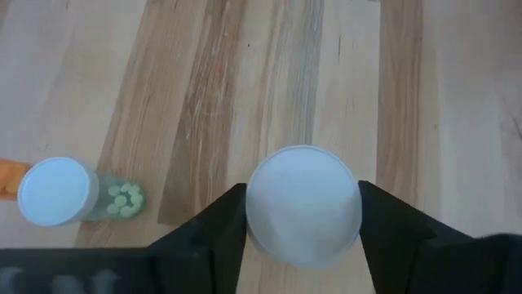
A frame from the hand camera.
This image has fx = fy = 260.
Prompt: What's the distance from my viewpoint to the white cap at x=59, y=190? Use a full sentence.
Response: The white cap at x=59, y=190 appears at a camera distance of 9.9 centimetres.

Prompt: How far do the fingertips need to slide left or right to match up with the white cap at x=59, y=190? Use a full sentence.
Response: The lateral move that lines the hand up with the white cap at x=59, y=190 is 8.8 centimetres left.

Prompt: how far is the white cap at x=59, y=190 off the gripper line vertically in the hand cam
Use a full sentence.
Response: In the gripper's own frame, the white cap at x=59, y=190's up/down displacement from the approach line is 0.6 centimetres up.

